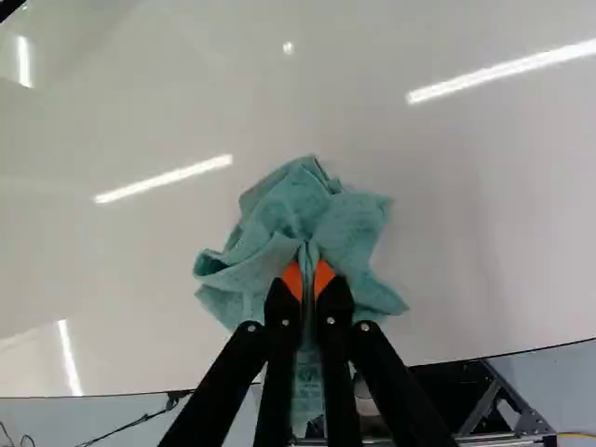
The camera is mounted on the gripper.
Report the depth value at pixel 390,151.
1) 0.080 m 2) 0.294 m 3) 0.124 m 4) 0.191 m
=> 4
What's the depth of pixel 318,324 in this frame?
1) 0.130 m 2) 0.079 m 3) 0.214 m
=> 1
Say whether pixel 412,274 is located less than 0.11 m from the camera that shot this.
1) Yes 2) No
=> 2
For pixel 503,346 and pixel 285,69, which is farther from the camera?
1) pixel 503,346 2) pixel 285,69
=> 2
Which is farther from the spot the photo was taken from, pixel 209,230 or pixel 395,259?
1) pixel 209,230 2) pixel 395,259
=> 1
